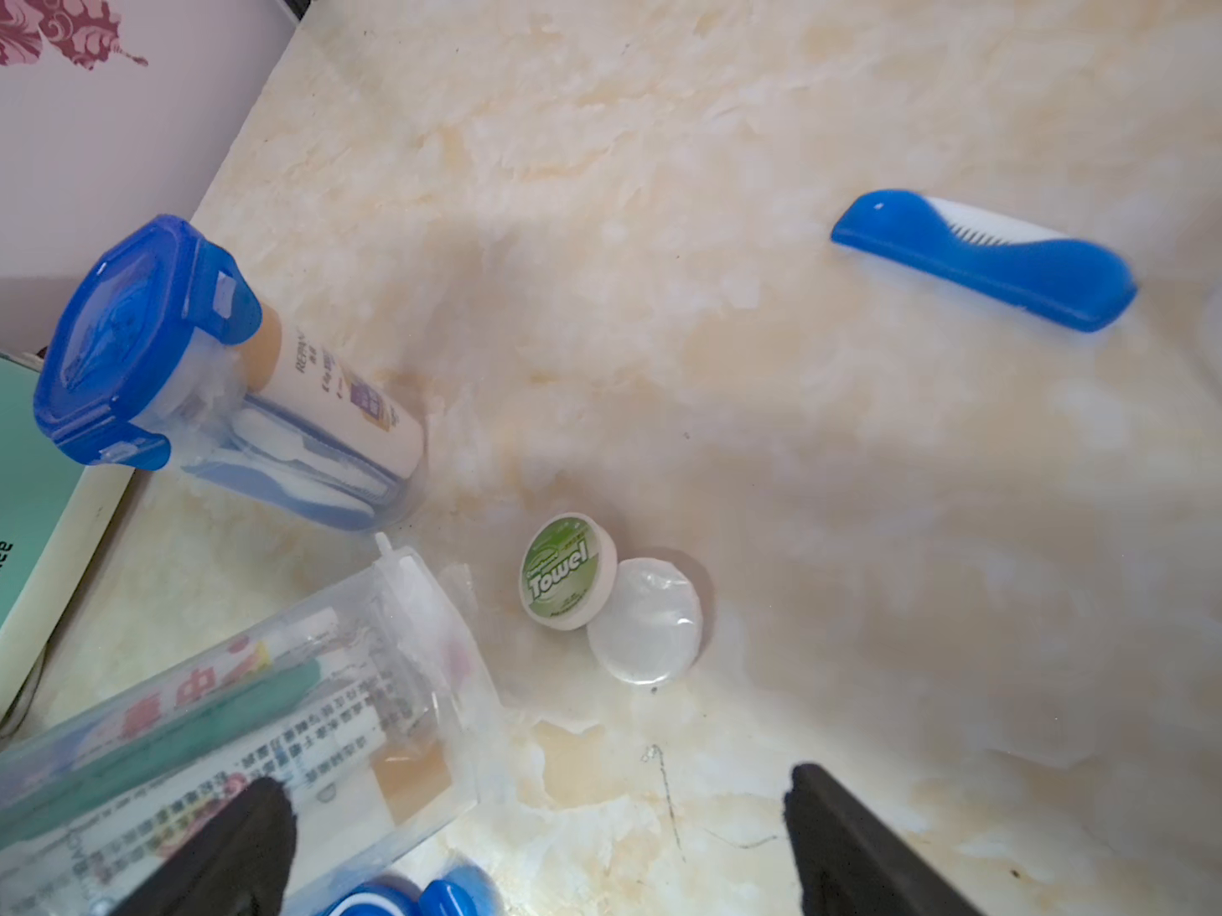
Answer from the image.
**To grasp the blue-and-white folding toothbrush, what opening width is needed? Use a full sentence.**
To grasp the blue-and-white folding toothbrush, the gripper must open about 3.1 centimetres.

**how far is it the bench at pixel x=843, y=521 to the plain white tub at pixel x=647, y=618
Use a full sentence.**
Measured in 3D, the distance from the bench to the plain white tub is 8.0 centimetres.

